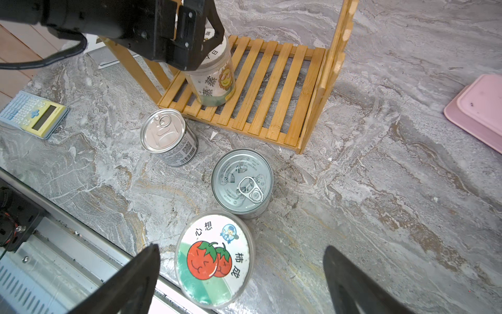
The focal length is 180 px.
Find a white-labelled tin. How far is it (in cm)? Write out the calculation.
Location: (168, 136)
Edge pixels: (157, 156), (183, 118)
Size in the image = sqrt((183 - 157)^2 + (156 - 118)^2) = 46 px
Physical size ≈ 6.8 cm
Depth = focal length * physical size / size in the image = 180 * 6.8 / 46 = 26.6 cm
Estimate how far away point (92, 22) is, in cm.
13.2
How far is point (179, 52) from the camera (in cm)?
17.3
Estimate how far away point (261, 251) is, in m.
0.253
